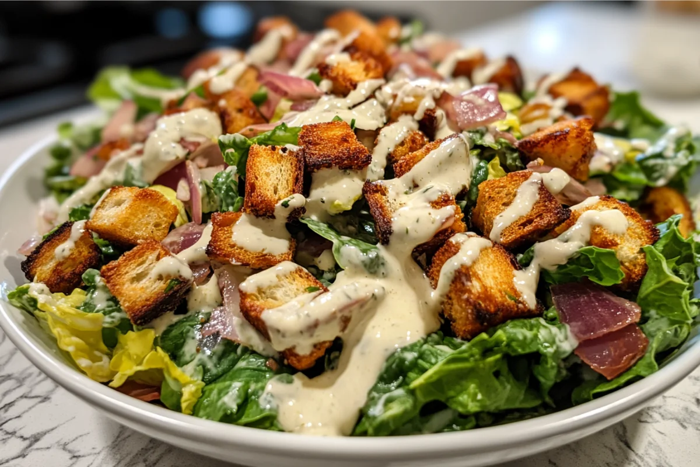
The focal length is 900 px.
Estimate the true distance between the chopped lettuce at (466, 376) and the crouton at (479, 289). Report lengths in cm. A rough figure will do. Leave out the unit.
Answer:
3
Is the crouton at (479, 289) at less than 13 centimetres from the camera?
Answer:
No.
What's the range from the camera to the chopped lettuce at (466, 376), in cm? A rough figure will do. Leave out the unit.
Answer:
29
How far back from the lens is the point at (285, 326), in cm? A rough figure will do. Leave out the unit.
Answer:
28
Estimate the camera's range to the point at (482, 275). Report lengths in cm. A rough figure will do. Leave out the unit.
Answer:
30
Between the point at (504, 243) and the point at (285, 326), what's the distance, in cm? A rough figure will do. Leave out the unit.
Answer:
9
Estimate the camera's range to the point at (567, 299). Report lengths in cm. A rough figure will do. Leave out the unit.
Answer:
31
Tell me how far it is between the point at (567, 299) and the point at (482, 275). Report lengths in cm. A rough figure will do. Leave out the unit.
Answer:
3
